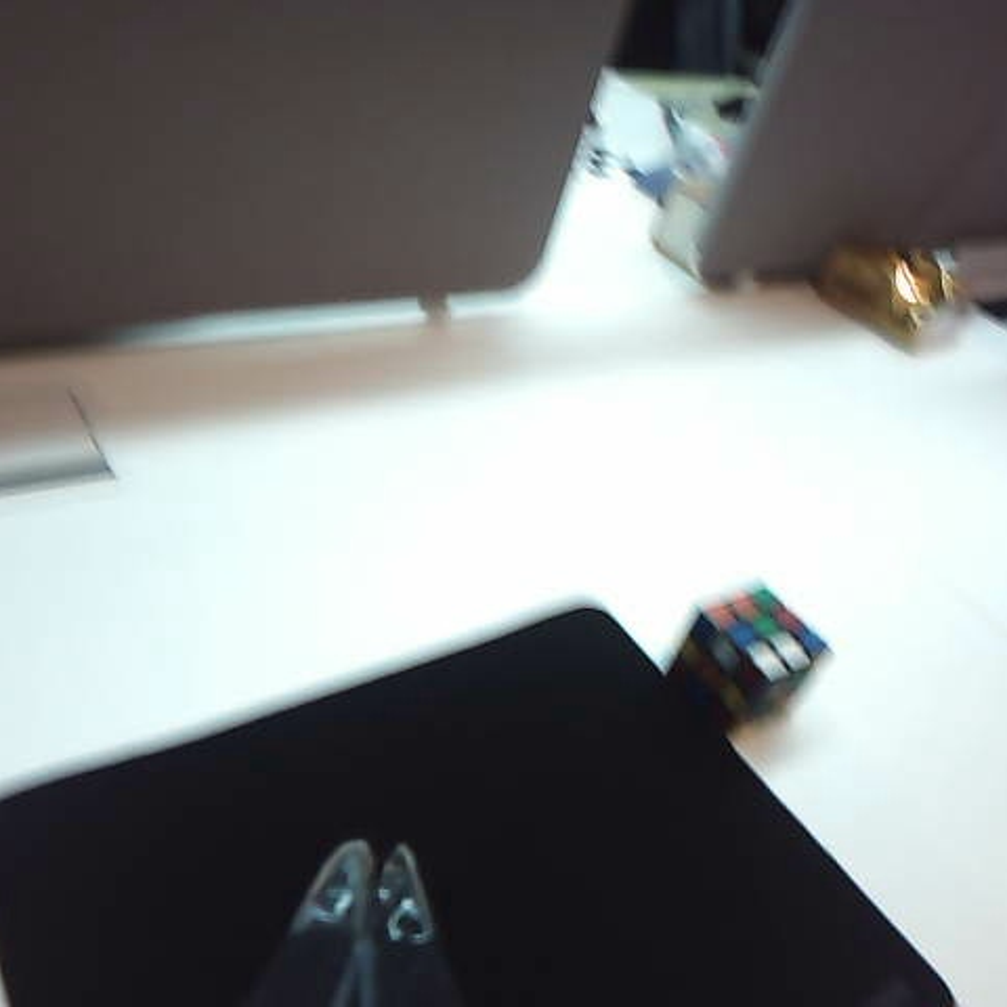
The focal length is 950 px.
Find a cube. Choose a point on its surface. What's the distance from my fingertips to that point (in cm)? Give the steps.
Where the fingertips would meet: pixel (375, 887), depth ≈ 9.5 cm
Cube: pixel (752, 651), depth ≈ 51.6 cm
Ahead = object depth − fingertip depth = 51.6 − 9.5 = 42.1 cm
Right of the fingertips ≈ 16.2 cm
Down from the fingertips ≈ 4.1 cm
Straight-line distance = √(ahead² + right² + down²) = √(42.1² + 16.2² + 4.1²) = 45.3 cm
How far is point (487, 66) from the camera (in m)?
0.689
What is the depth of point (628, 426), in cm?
78.3
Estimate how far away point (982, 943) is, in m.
0.477
